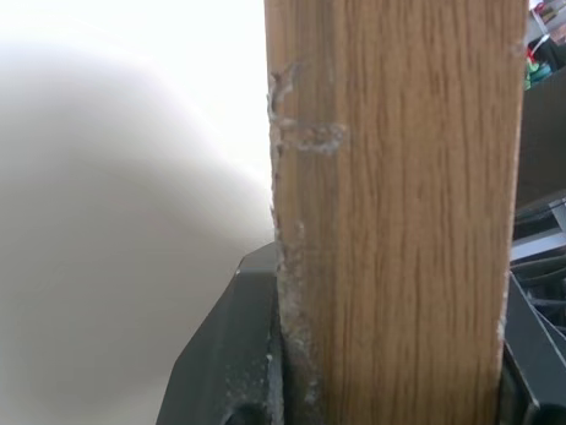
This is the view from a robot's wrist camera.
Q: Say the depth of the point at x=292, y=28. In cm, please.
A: Around 5.6cm.
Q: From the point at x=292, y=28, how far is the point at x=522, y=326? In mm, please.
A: Around 49mm.
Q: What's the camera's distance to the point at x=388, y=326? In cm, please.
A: Around 5.8cm.
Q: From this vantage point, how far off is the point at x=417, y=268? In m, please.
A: Around 0.057m.
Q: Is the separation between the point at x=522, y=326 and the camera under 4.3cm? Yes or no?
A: No.
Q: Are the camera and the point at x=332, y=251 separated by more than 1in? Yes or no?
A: Yes.
